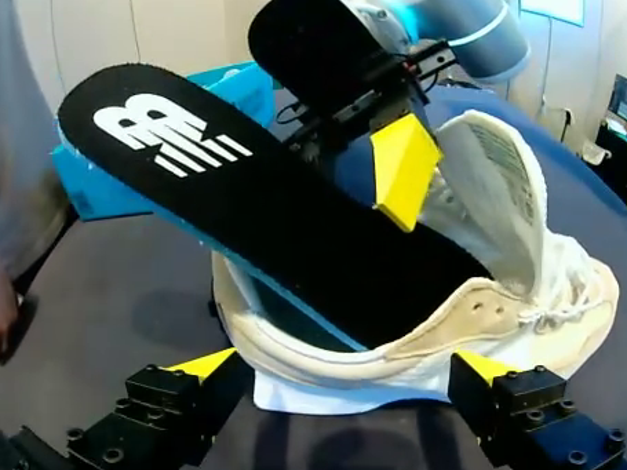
excess range of pixel (219,148) relative to pixel (485,397): 2.7 cm.
camera-nearest of pixel (229,239) and pixel (207,319): Pixel (229,239).
pixel (432,104) vs pixel (223,55) closest: Pixel (432,104).
pixel (218,291) z distance from camera: 13.5 cm.
